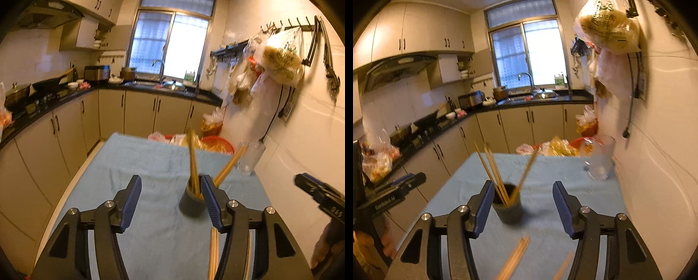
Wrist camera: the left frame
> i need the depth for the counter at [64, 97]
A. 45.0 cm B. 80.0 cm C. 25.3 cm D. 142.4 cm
B. 80.0 cm
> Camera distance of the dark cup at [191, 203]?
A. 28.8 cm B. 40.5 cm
A. 28.8 cm
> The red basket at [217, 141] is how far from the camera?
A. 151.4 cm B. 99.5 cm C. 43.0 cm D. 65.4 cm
B. 99.5 cm
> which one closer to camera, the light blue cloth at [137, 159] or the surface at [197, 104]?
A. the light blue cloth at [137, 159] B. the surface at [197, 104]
A. the light blue cloth at [137, 159]
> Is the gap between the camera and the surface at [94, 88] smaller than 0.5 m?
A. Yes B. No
B. No
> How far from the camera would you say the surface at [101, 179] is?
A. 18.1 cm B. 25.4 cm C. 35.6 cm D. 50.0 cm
C. 35.6 cm
